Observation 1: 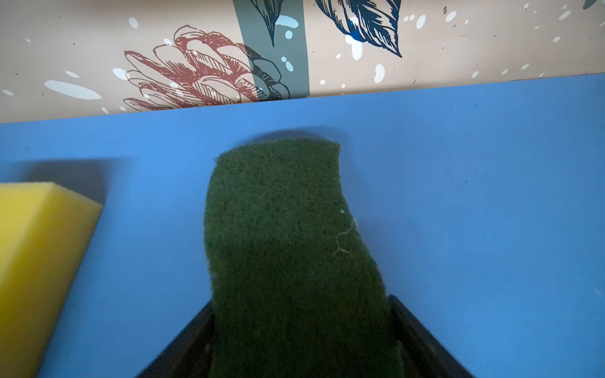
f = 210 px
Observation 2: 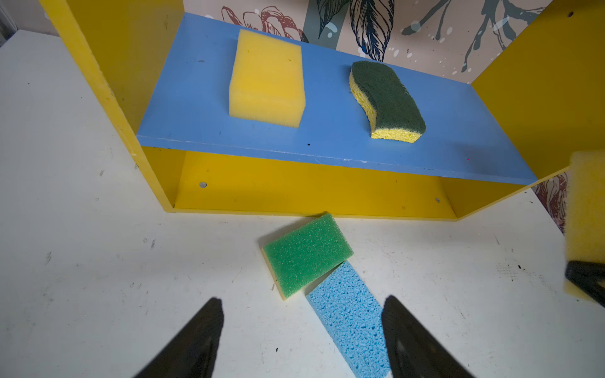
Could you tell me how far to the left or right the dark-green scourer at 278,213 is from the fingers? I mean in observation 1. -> My estimate is 9 mm to the left.
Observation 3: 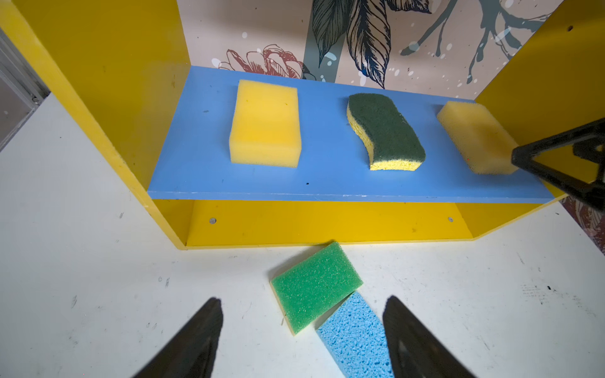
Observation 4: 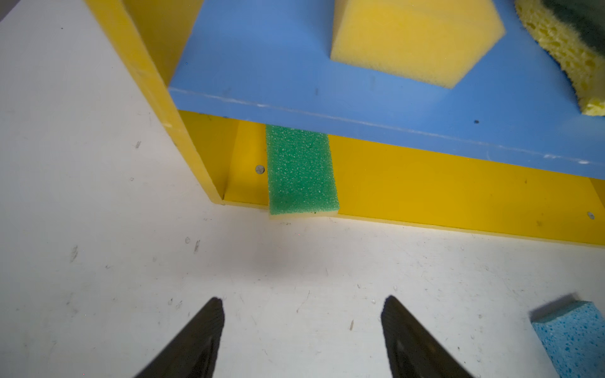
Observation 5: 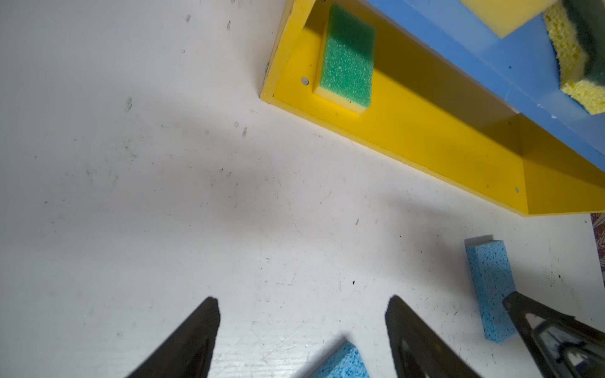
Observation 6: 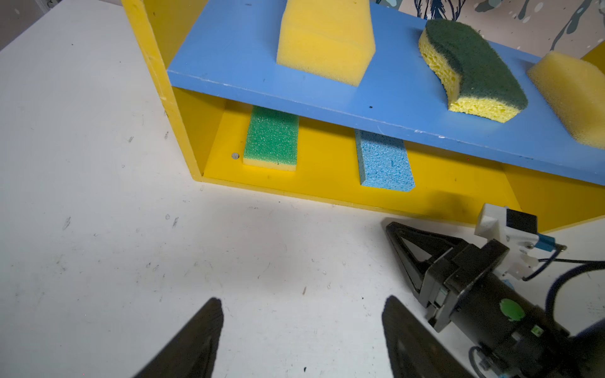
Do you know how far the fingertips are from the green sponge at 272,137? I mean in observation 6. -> 215 mm, roughly.
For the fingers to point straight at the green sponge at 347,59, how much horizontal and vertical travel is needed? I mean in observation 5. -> The offset is 58 mm to the right and 99 mm up.
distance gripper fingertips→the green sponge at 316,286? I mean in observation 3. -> 213 mm, roughly.
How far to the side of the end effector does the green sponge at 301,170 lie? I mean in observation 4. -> Approximately 3 mm to the right.
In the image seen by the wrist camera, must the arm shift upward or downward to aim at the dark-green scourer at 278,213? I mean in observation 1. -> The gripper should go up.
